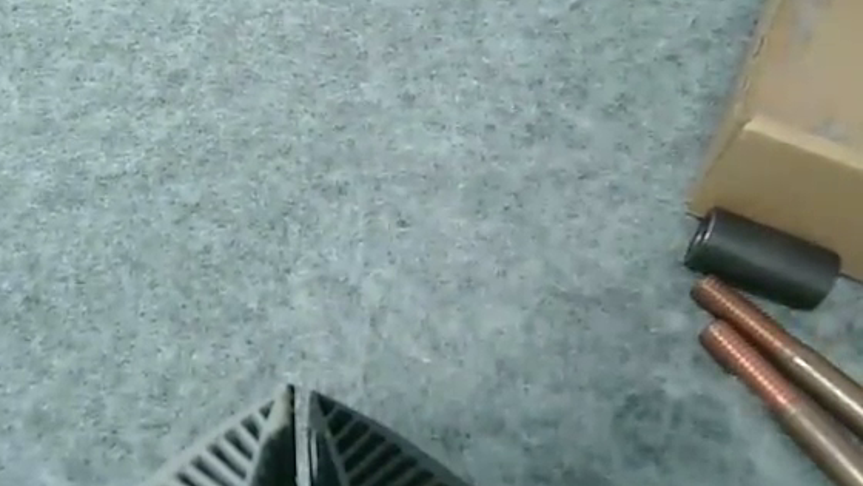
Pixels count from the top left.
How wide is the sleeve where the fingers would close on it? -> I'd estimate 1.8 cm.
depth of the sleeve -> 18.3 cm or so.
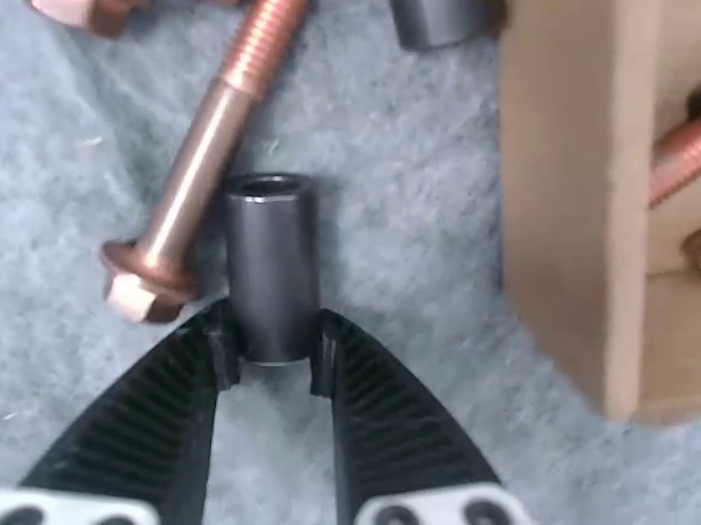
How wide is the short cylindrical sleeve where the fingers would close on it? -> I'd estimate 1.8 cm.
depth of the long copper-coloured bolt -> 10.3 cm or so.
